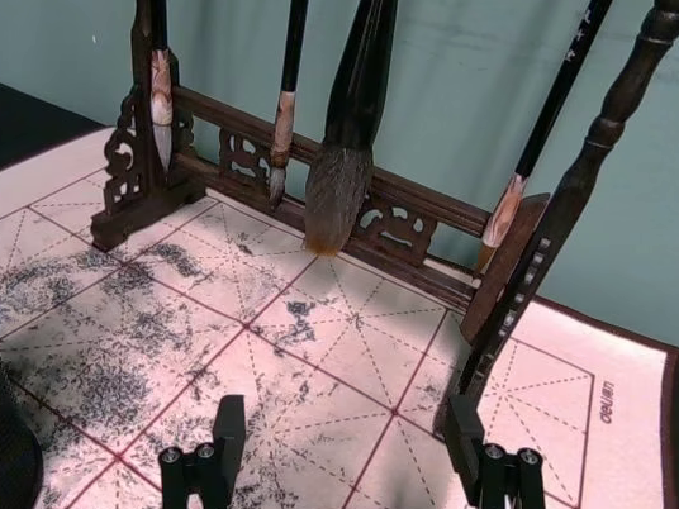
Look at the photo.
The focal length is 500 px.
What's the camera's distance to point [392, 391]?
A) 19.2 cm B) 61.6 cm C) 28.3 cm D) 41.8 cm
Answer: C
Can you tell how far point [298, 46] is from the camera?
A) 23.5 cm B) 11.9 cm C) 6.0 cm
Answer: A
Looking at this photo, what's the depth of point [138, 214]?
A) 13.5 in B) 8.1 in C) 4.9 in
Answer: A
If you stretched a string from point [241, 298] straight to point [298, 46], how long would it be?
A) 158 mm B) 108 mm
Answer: A
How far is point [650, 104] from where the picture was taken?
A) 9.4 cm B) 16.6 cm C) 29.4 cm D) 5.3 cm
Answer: C
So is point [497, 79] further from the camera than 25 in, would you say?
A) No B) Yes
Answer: A
